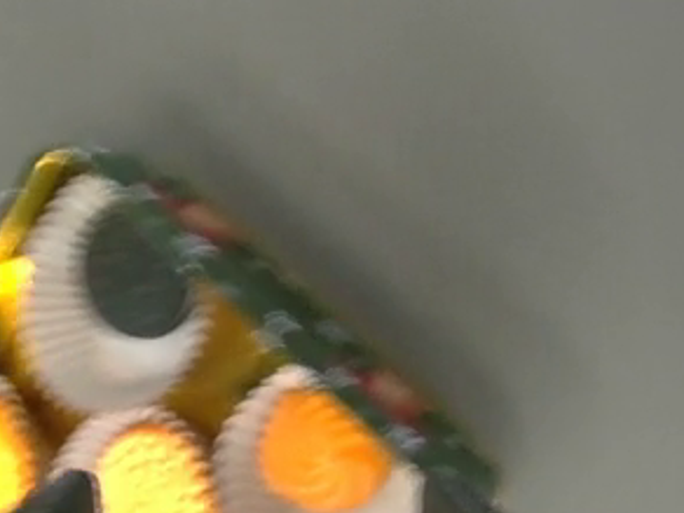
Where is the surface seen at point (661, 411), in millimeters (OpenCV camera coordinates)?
(90, 44, 261)

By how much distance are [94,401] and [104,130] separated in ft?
0.32

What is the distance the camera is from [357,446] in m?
0.27

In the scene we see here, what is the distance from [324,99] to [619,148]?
0.296ft

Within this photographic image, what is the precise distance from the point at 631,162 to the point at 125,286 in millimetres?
155

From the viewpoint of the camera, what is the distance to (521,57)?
27.5cm

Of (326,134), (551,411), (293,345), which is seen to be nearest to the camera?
(293,345)

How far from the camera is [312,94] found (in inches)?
11.73

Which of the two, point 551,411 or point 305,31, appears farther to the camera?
point 305,31

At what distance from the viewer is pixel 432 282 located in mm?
284

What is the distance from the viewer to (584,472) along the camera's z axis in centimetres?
26.8

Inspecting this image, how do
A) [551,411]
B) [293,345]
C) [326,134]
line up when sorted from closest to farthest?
[293,345], [551,411], [326,134]

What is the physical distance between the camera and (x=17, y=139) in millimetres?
339

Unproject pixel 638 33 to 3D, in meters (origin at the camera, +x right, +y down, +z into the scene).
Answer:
(0.081, -0.060, 0.265)

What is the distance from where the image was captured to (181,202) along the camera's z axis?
288 mm

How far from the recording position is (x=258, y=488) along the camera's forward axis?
284 mm

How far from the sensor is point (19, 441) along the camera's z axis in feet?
1.02

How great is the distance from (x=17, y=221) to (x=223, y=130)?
0.07 metres

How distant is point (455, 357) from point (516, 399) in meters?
0.02

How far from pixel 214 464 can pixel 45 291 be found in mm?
79

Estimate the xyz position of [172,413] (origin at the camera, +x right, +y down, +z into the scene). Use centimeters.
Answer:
(-5.5, 5.1, 29.3)

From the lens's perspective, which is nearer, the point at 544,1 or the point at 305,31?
the point at 544,1

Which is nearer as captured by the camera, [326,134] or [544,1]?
[544,1]
